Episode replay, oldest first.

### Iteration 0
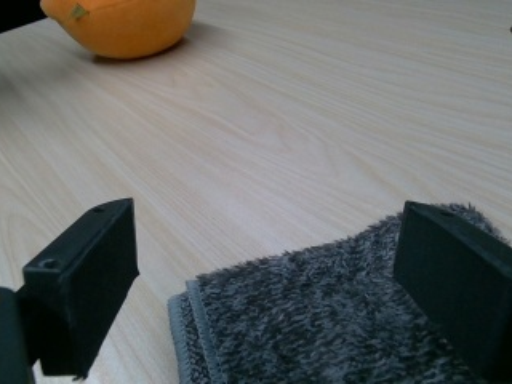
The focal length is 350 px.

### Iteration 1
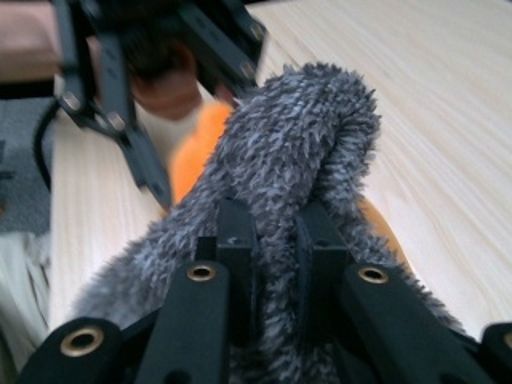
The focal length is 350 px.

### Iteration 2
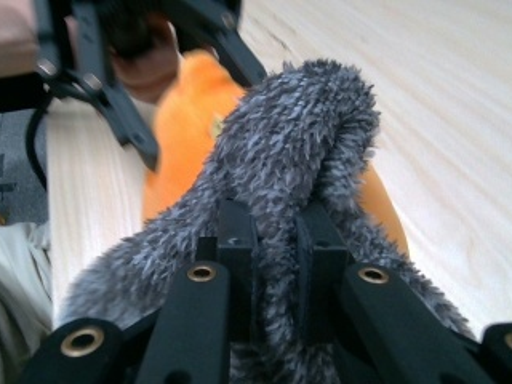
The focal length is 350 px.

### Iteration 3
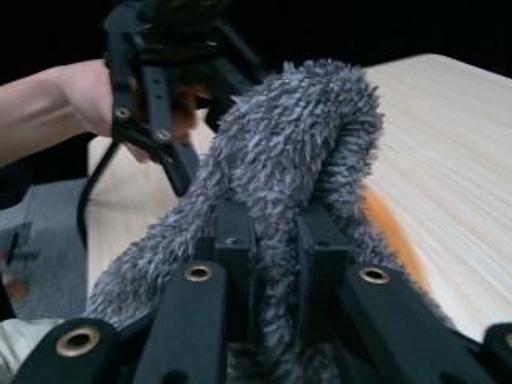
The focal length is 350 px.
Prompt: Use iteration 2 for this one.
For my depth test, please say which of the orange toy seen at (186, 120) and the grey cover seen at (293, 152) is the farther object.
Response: The orange toy.

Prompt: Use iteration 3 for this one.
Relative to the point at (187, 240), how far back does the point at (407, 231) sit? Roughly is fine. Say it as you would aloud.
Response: Two hundred twenty-one millimetres.

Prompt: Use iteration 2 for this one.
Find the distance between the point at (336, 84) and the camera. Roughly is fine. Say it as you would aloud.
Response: Eighty-five millimetres.

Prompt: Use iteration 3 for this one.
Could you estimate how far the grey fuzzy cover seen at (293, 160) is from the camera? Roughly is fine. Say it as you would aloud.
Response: Eighty-five millimetres.

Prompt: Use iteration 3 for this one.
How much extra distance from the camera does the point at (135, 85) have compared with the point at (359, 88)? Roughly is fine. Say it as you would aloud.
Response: Ninety-seven millimetres.

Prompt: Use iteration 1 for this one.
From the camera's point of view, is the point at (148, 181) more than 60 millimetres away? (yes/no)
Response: Yes.

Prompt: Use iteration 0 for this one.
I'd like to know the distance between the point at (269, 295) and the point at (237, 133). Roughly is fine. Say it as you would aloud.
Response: One hundred forty-six millimetres.

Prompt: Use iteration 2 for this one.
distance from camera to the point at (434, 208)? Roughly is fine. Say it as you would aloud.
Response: Two hundred thirty-seven millimetres.

